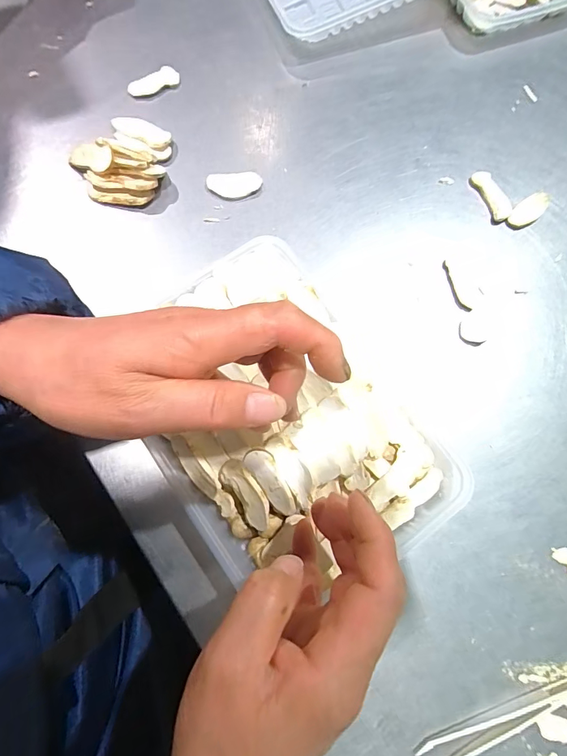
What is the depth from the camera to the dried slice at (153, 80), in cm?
36.2
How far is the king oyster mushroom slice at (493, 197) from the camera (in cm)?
33.8
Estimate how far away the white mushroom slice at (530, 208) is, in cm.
33.4
